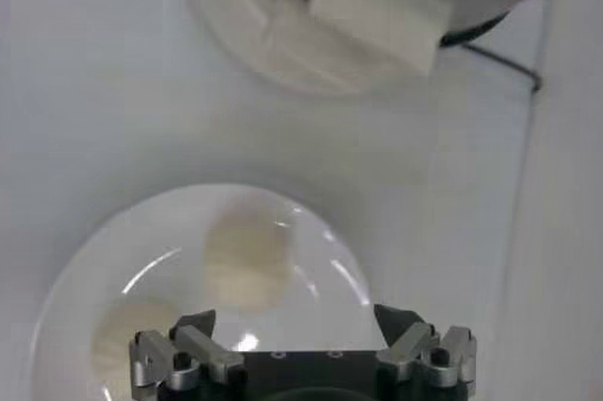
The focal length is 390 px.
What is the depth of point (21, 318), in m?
0.324
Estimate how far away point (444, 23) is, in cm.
22.5
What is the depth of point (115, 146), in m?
0.353
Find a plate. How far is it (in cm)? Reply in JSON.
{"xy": [220, 247], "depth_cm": 37.4}
